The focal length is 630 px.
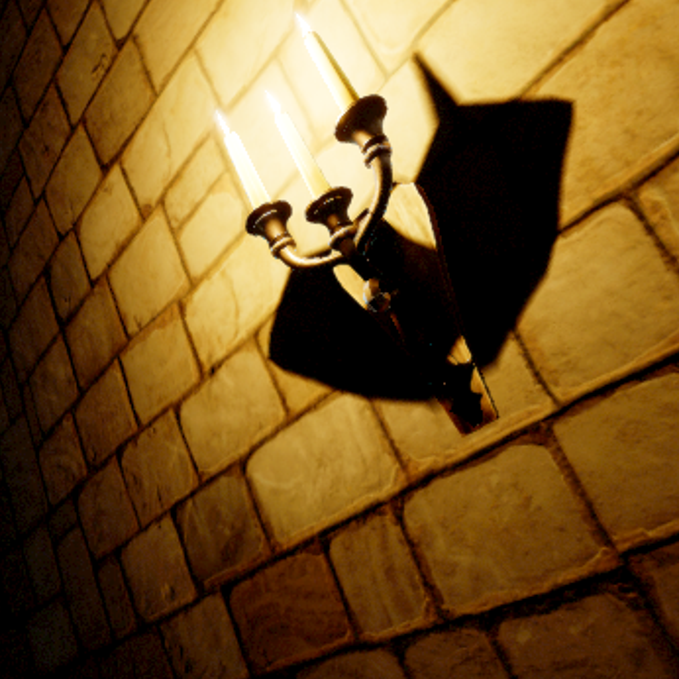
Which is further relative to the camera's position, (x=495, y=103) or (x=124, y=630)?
(x=124, y=630)

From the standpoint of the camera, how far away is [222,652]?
78.6 inches

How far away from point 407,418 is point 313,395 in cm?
32

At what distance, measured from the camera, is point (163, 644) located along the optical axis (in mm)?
2190

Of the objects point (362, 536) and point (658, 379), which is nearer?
point (658, 379)

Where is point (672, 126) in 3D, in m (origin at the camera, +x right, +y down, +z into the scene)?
(0.62, -0.39, 1.33)

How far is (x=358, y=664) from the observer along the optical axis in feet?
5.48

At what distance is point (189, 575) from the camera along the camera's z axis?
212cm

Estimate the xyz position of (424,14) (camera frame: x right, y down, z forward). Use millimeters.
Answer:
(194, -779, 1684)

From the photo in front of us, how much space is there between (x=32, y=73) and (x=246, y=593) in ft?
8.47

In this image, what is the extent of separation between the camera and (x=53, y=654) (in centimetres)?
268

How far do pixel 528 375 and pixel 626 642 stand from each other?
1.92ft

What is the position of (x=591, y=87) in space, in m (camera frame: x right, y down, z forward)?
(0.50, -0.50, 1.43)

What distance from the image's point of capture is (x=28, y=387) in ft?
9.65

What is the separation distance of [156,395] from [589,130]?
5.27ft

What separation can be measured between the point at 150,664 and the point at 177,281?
1.47 meters

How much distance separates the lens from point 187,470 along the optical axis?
2150 mm

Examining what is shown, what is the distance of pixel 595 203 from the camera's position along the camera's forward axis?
55.3 inches

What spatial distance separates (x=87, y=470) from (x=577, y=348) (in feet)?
6.68

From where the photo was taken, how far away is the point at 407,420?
1623 mm

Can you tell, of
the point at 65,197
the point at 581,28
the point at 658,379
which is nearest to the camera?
the point at 658,379

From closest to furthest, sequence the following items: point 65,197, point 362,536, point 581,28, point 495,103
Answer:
point 581,28 → point 495,103 → point 362,536 → point 65,197

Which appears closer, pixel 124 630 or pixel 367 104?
pixel 367 104
